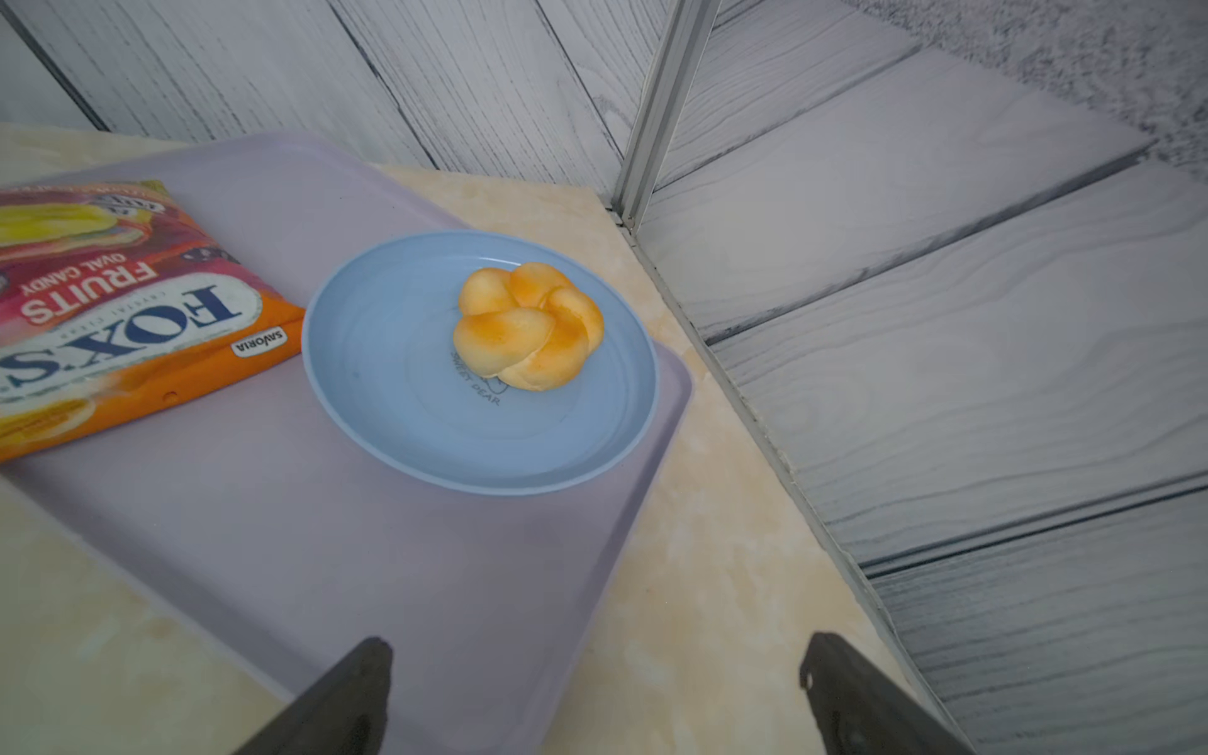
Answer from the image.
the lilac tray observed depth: 17 centimetres
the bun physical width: 8 centimetres
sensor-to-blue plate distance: 21 centimetres
